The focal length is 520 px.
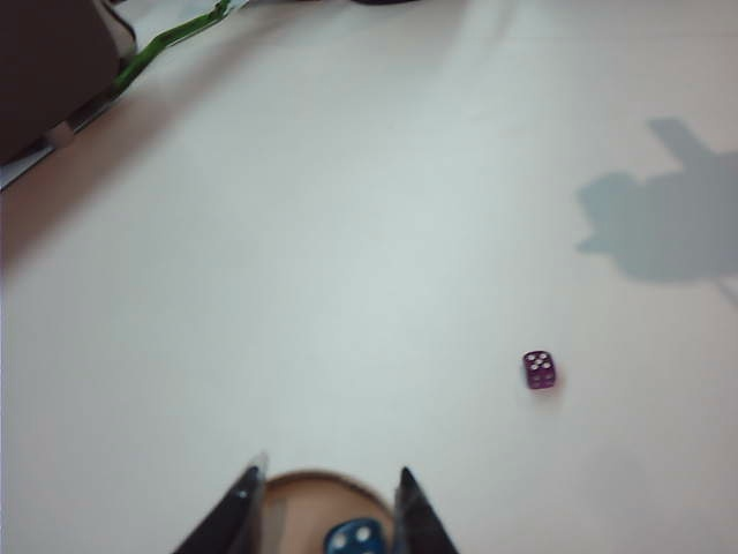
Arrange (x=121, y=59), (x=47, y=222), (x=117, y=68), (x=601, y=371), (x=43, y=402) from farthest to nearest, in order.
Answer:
(x=121, y=59), (x=117, y=68), (x=47, y=222), (x=43, y=402), (x=601, y=371)

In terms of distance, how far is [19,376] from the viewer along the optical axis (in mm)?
295

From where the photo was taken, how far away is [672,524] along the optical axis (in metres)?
0.181

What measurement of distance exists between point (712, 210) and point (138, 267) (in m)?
0.340

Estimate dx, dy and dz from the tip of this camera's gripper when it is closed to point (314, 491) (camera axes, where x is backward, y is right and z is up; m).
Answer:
(-0.025, -0.005, -0.010)

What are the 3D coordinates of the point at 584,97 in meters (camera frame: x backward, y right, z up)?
(-0.378, 0.147, 0.130)

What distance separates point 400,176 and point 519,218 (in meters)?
0.092

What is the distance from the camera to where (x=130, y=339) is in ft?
0.976

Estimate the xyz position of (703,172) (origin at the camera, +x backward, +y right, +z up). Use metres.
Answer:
(-0.299, 0.185, 0.060)

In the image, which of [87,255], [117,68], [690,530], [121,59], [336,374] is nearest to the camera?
[690,530]

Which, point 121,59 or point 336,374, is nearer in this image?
point 336,374

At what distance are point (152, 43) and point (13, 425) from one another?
1.634ft

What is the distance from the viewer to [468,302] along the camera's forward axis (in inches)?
10.52

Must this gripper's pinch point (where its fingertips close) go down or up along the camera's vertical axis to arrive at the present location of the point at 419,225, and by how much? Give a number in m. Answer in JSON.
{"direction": "up", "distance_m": 0.070}

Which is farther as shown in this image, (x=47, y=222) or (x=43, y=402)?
(x=47, y=222)

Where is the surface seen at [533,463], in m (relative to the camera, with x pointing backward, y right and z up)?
(-0.205, 0.060, -0.072)

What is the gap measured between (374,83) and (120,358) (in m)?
0.307

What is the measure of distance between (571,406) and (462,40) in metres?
0.379

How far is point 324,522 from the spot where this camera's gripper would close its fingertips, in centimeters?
2.5

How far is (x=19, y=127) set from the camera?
0.448 m

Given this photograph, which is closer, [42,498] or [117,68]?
[42,498]

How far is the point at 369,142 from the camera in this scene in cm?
39.3

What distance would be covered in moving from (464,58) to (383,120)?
0.354 feet

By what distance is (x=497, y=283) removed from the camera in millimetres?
273

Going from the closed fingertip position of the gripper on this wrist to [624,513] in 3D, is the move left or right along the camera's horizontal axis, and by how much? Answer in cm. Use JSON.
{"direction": "right", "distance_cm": 9.7}

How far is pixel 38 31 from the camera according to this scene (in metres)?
0.446

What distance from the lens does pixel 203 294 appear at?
0.311 meters
